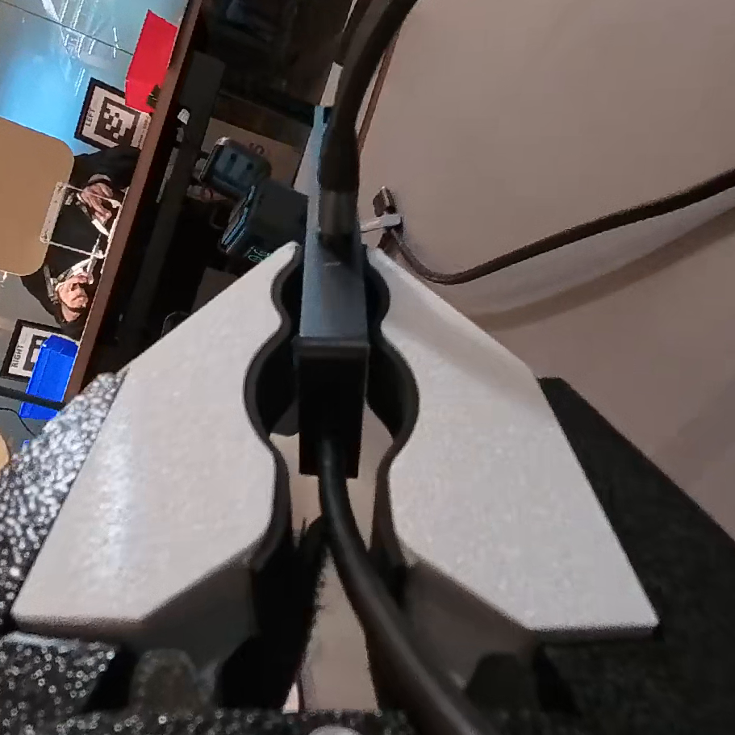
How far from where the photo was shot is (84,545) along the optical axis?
71mm

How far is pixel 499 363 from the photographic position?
0.100 metres

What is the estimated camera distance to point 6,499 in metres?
0.075

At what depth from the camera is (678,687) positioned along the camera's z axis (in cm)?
6.3

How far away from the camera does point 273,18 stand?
12.413 feet

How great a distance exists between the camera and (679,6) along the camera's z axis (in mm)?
190

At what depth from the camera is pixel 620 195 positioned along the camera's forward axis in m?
0.192

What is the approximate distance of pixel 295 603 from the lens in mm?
150
